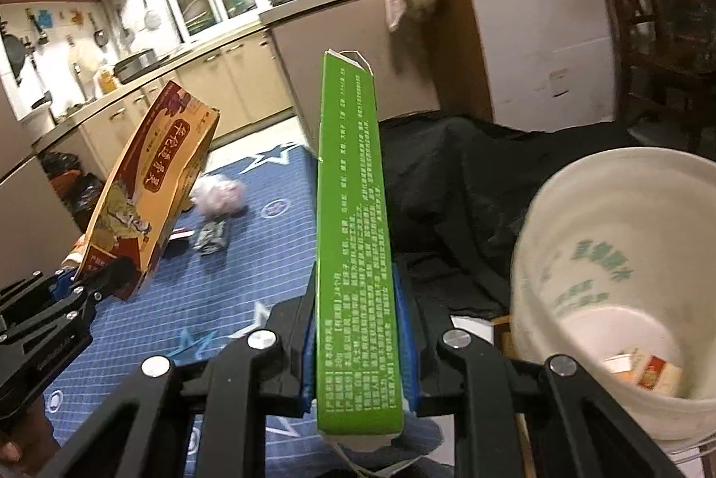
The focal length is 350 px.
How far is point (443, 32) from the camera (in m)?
1.010
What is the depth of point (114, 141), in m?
1.201
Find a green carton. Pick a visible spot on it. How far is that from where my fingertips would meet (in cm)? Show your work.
Where the fingertips would meet: at (364, 284), depth ≈ 12.9 cm
Green carton: at (354, 245), depth ≈ 10.1 cm
Forward = object depth - fingertip depth = 10.1 - 12.9 = -2.8 cm
Right of the fingertips ≈ -0.3 cm
Down from the fingertips ≈ -2.0 cm
Straight-line distance = √(forward² + right² + down²) = √((-2.8)² + (-0.3)² + (-2.0)²) = 3.5 cm
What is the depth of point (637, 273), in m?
0.298
